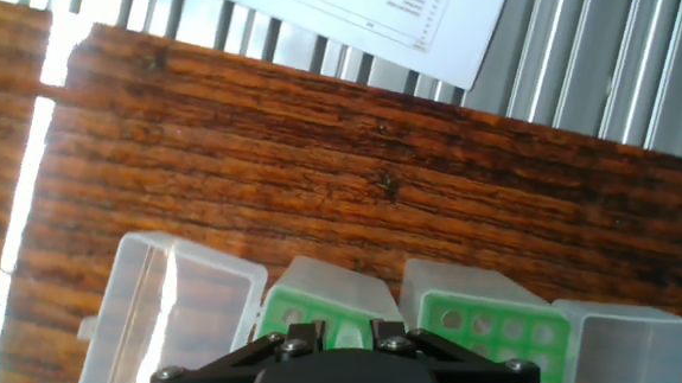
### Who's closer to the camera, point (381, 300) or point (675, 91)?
point (381, 300)

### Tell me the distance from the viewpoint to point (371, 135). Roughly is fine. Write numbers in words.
seventeen inches

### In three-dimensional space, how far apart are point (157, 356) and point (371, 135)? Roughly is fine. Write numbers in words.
ten inches

